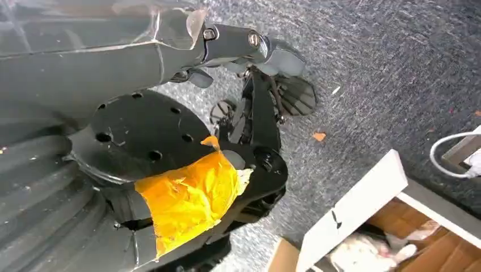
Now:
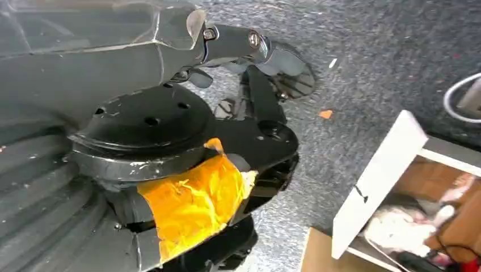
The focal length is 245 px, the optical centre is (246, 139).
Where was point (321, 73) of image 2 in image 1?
[323, 97]
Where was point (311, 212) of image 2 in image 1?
[285, 224]
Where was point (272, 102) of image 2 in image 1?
[271, 125]
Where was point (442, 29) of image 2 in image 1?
[444, 83]
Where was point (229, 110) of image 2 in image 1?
[227, 111]
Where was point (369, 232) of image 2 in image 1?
[336, 255]
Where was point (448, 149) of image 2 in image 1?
[424, 196]
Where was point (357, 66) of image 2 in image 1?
[358, 98]
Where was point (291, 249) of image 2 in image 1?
[258, 254]
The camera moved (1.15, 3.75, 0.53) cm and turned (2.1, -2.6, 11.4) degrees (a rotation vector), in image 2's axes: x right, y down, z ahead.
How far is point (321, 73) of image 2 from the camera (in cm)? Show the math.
Match in image 1: (323, 97)
Lens distortion: small
Corrected for the turn = (323, 97) rotated by (-2.1, 2.6, -11.4) degrees = (326, 90)
Disparity in y = 90 - 73 = 17 px
Pixels from centre = 90 - 139 = -49 px
Depth = (focal length * move down - pixels from centre * move ahead) / disparity = (245 * 3.75 - (-49) * 0.53) / 17 = (918.75 - (-25.97)) / 17 = 944.72 / 17 = 55.6 cm
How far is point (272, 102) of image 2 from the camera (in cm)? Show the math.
Match in image 1: (271, 125)
Lens distortion: small
Corrected for the turn = (271, 125) rotated by (-2.1, 2.6, -11.4) degrees = (280, 128)
Disparity in y = 128 - 102 = 26 px
Pixels from centre = 128 - 139 = -11 px
Depth = (focal length * move down - pixels from centre * move ahead) / disparity = (245 * 3.75 - (-11) * 0.53) / 26 = (918.75 - (-5.83)) / 26 = 924.58 / 26 = 35.6 cm
